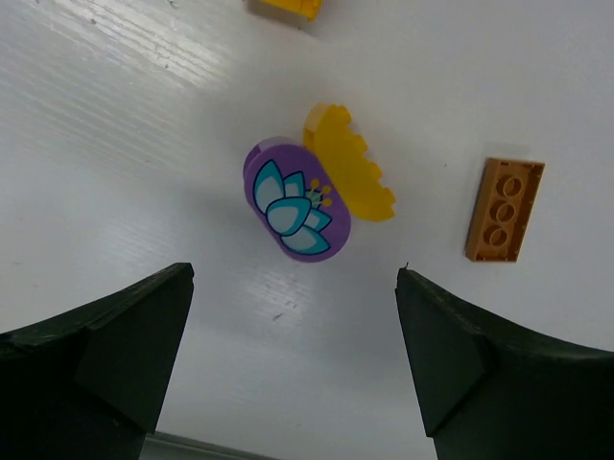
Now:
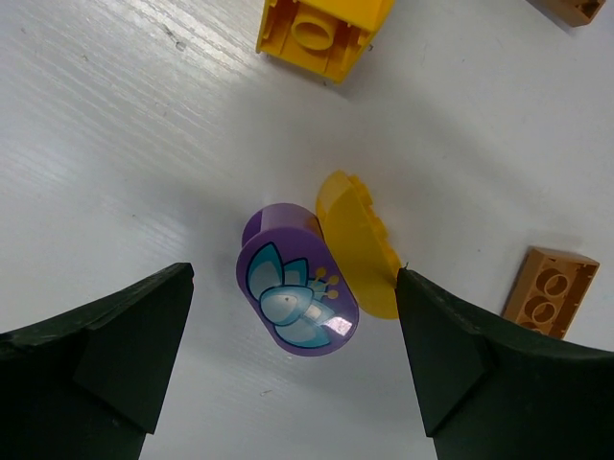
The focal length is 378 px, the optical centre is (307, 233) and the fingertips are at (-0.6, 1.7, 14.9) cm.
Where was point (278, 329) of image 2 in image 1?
[284, 239]
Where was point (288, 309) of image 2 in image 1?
[291, 219]
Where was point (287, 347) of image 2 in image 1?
[293, 255]
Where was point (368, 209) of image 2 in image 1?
[349, 127]
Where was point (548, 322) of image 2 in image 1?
[510, 221]
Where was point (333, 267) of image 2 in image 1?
[325, 178]
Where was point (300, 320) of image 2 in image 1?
[302, 229]
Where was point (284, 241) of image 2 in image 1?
[282, 158]
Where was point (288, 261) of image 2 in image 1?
[287, 175]
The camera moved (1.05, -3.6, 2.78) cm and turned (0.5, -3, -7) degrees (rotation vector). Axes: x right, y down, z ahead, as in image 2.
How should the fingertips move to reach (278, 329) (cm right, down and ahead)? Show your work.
In image 1: (284, 239)
Lens distortion: small
Corrected for the turn = (284, 239) rotated by (-0.5, 3, 7) degrees = (303, 241)
Parallax in y = 241 − 329 = -88 px
Pixels from centre = 241 − 233 = 8 px
Depth = (focal length × move down − pixels from centre × move ahead) / parallax = (378 × (-3.6) − 8 × 2.78) / (-88) = (-1360.8 − 22.24) / (-88) = -1383.04 / (-88) = 15.7 cm
Right of the camera = (x − centre x) × depth / focal length = (278 − 307) × 15.7 / 378 = -1.2 cm
Down from the camera = (y − centre y) × depth / focal length = (329 − 233) × 15.7 / 378 = 4.0 cm
From the fingertips = (right, down, depth) − fingertips = (-1.2, 4.0, 15.7) − (-0.6, 1.7, 14.9) = (-0.6, 2.3, 0.8) cm
Between the fingers? no
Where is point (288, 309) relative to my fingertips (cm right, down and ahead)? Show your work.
In image 1: (291, 219)
Lens distortion: small
Corrected for the turn = (291, 219) rotated by (-0.5, 3, 7) degrees = (312, 222)
Parallax in y = 222 − 309 = -87 px
Pixels from centre = 222 − 233 = -11 px
Depth = (focal length × move down − pixels from centre × move ahead) / parallax = (378 × (-3.6) − (-11) × 2.78) / (-87) = (-1360.8 − (-30.58)) / (-87) = -1330.22 / (-87) = 15.3 cm
Right of the camera = (x − centre x) × depth / focal length = (288 − 307) × 15.3 / 378 = -0.8 cm
Down from the camera = (y − centre y) × depth / focal length = (309 − 233) × 15.3 / 378 = 3.1 cm
From the fingertips = (right, down, depth) − fingertips = (-0.8, 3.1, 15.3) − (-0.6, 1.7, 14.9) = (-0.2, 1.4, 0.4) cm
Between the fingers? maybe
